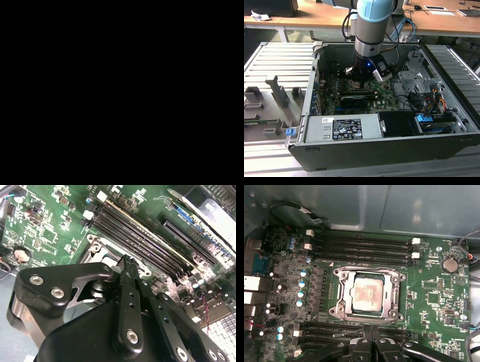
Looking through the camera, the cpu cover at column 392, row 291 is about 20 centimeters away.
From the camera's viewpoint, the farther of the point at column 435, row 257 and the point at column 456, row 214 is the point at column 435, row 257.
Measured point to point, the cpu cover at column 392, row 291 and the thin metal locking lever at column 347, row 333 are 8 centimeters apart.
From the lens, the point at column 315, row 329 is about 20 centimeters away.
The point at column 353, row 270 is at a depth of 21 centimeters.
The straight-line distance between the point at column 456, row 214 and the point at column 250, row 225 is 23 centimeters.
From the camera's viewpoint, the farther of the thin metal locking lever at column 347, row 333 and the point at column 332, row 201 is the thin metal locking lever at column 347, row 333.
